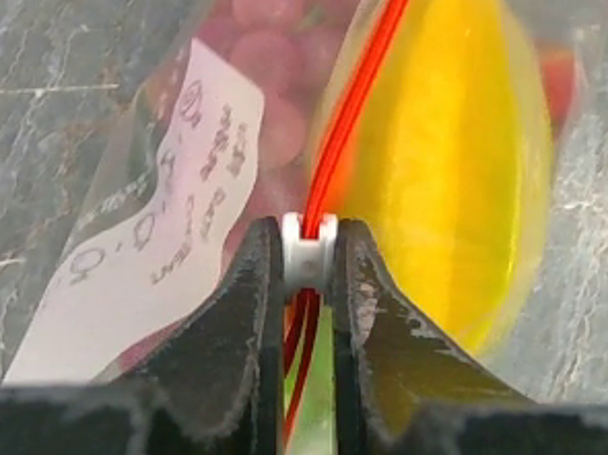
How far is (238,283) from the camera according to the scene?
0.371 ft

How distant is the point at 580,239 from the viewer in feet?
1.203

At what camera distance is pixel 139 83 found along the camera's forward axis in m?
0.365

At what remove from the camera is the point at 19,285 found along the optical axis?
0.368 meters

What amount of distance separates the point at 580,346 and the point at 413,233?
8.61 inches

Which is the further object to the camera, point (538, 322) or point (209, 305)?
point (538, 322)

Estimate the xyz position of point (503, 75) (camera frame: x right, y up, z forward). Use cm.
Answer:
(4.8, 3.7, 18.9)

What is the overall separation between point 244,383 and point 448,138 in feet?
0.378

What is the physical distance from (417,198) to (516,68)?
4.4 cm

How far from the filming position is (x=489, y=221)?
0.188m

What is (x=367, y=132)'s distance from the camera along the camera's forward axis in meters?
0.181

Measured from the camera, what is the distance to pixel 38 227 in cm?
36.7

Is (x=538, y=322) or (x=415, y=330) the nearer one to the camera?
(x=415, y=330)

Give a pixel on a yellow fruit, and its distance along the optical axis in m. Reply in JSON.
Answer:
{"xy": [446, 155], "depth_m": 0.183}

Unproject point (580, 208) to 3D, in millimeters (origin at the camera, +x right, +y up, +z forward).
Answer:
(126, 9, 366)

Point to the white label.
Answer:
[157, 235]

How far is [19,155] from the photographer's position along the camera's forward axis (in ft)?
1.202

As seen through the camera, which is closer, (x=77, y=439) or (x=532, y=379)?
(x=77, y=439)
